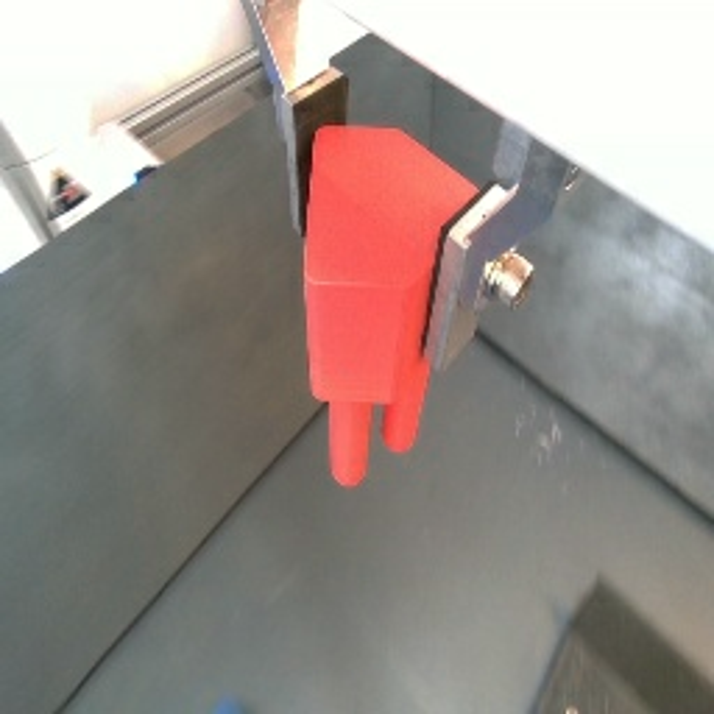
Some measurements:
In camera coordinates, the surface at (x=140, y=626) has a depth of 33.8 cm.
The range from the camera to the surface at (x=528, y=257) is 44.5 cm.
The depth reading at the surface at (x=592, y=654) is 32.3 cm.
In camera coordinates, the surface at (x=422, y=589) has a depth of 35.2 cm.
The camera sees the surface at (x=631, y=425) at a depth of 39.9 cm.
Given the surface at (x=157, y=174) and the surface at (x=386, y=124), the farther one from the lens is the surface at (x=386, y=124).
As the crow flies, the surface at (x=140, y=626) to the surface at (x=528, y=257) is 43.1 cm.
